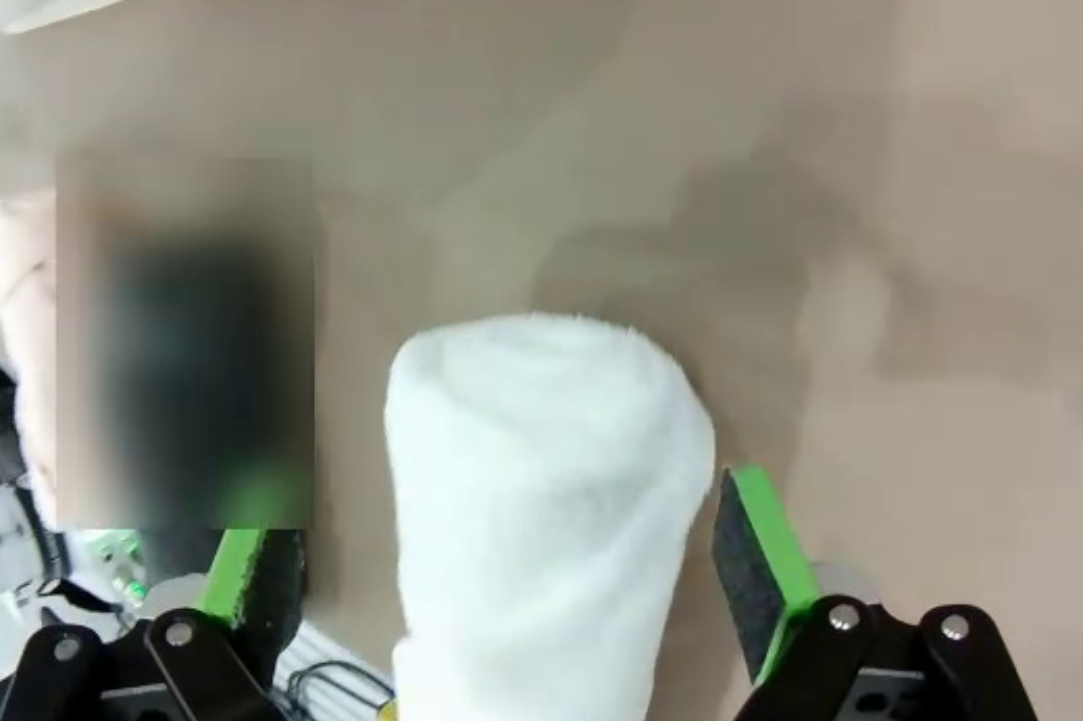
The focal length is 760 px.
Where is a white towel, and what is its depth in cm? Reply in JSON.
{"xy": [550, 442], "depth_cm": 16.2}
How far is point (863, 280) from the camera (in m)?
0.180
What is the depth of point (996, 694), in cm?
7.4
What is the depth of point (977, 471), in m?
0.169
